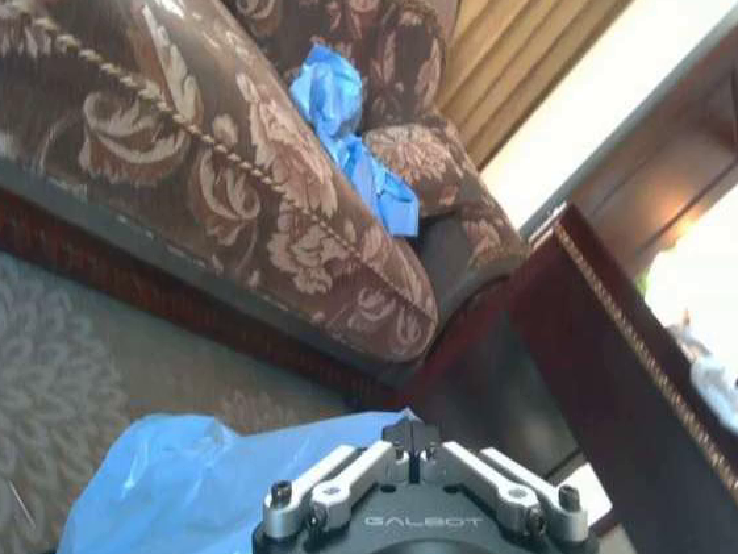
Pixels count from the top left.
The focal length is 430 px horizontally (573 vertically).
From the viewpoint of this photo, the spot at pixel (696,395) is 533 millimetres away.
The spot at pixel (574,136) and the spot at pixel (655,524) are 2353 millimetres apart.
Relative to the camera, the spot at pixel (734,49) sits at a depth of 2085 millimetres.
